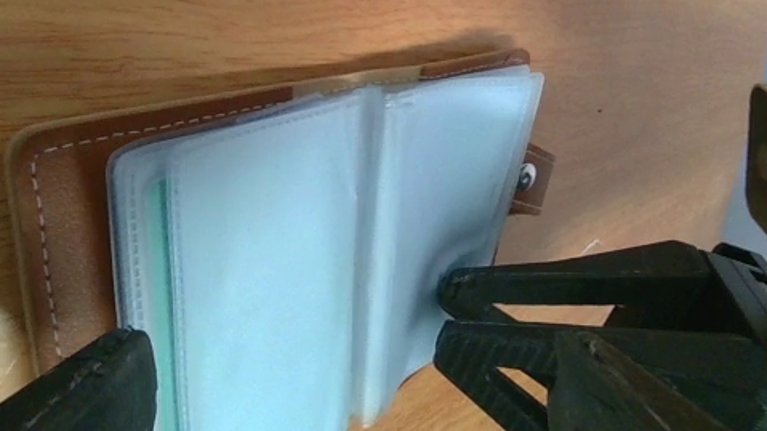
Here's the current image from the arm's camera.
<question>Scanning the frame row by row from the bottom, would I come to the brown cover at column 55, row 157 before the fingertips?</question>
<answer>No</answer>
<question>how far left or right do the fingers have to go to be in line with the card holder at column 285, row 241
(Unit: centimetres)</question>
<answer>Left: 1.4 cm</answer>
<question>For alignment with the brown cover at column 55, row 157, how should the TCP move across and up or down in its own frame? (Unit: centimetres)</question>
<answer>Left: 4.6 cm; up: 2.8 cm</answer>
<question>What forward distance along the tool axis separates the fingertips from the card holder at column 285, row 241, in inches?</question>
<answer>1.5 in</answer>
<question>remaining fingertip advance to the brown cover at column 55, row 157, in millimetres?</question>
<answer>14 mm</answer>
